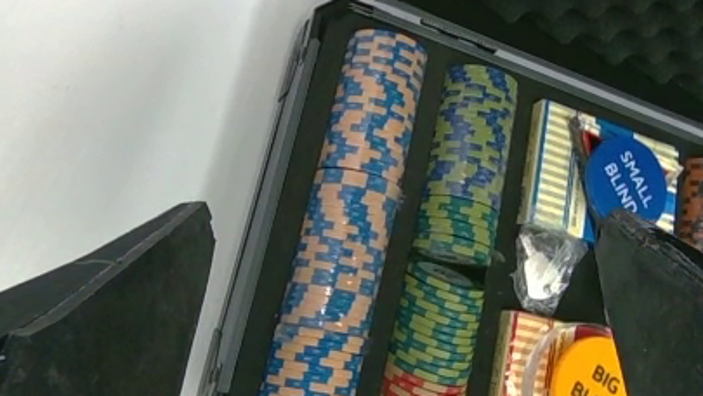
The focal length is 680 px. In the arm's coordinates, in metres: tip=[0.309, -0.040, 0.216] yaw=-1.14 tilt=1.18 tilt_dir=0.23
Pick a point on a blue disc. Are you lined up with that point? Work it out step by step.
Blue disc: pixel (624, 179)
Where the gripper would land if lowered vertically: (253, 269)
Offset right in the picture ~ 0.176 m
Offset up in the picture ~ 0.047 m
Picture right, in the arm's axes = (cos(yaw), sin(yaw)) = (cos(-1.14), sin(-1.14)) = (0.418, -0.909)
Picture up, in the arm's axes = (-sin(yaw), cos(yaw)) = (0.909, 0.418)
Move = offset right * picture right + offset up * picture up = 0.176 * (0.418, -0.909) + 0.047 * (0.909, 0.418) = (0.116, -0.140) m
Goal = tip + move = (0.309, -0.040) + (0.116, -0.140) = (0.425, -0.180) m
Distance to move = sqrt(0.116**2 + (-0.140)**2) = 0.182 m
Lined up (within 0.02 m)? 0.182 >= 0.02, so no
